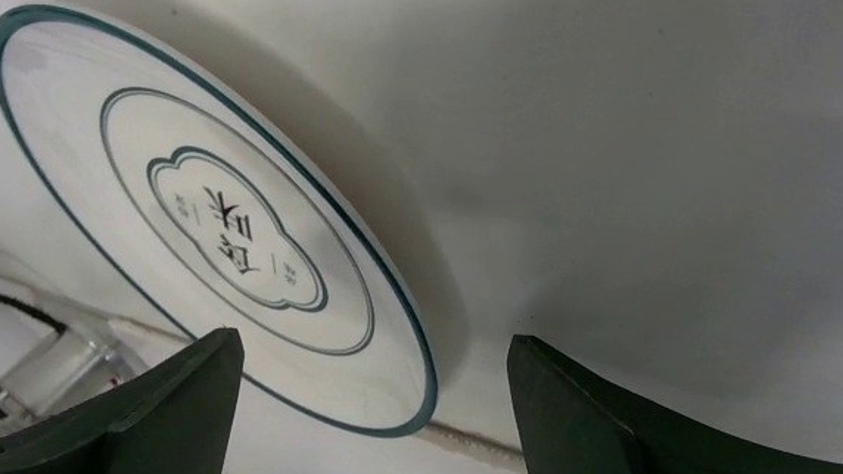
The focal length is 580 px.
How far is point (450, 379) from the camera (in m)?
0.189
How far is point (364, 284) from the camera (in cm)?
16.6
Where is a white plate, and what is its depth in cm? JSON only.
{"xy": [196, 199], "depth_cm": 19.3}
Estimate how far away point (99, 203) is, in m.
0.243
